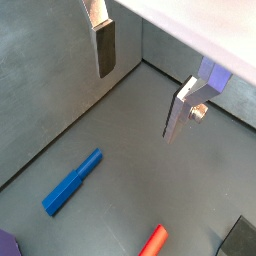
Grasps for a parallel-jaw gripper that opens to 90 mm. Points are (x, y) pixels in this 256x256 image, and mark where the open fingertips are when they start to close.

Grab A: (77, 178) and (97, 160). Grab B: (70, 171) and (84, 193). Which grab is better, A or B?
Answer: B

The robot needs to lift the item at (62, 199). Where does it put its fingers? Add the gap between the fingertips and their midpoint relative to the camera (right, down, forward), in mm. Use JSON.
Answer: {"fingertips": [[68, 168], [83, 202]], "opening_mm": 54, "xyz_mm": [-78, 65, 244]}

